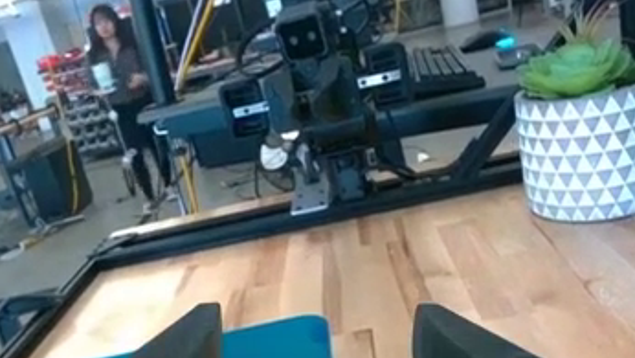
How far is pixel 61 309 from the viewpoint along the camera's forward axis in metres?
0.696

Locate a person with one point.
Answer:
[114, 65]

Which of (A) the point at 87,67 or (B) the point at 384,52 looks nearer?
(B) the point at 384,52

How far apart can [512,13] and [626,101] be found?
393.9cm

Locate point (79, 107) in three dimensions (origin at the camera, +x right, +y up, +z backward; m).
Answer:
(-1.783, 0.537, -4.357)

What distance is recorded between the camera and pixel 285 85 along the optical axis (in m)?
0.628

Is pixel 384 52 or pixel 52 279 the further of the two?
pixel 52 279

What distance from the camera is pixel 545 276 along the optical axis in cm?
54.0

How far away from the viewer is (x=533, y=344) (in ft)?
1.482

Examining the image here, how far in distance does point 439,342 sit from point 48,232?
4.085m

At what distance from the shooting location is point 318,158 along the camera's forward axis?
760mm

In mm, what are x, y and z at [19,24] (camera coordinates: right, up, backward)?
(-2237, 1157, -4354)

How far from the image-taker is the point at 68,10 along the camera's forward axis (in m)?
4.452

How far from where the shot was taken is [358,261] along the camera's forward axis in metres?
0.657

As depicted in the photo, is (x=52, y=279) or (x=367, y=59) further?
(x=52, y=279)

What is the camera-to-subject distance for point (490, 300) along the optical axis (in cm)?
52.4

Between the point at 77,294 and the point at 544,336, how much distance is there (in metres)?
0.561

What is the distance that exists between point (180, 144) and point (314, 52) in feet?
2.432
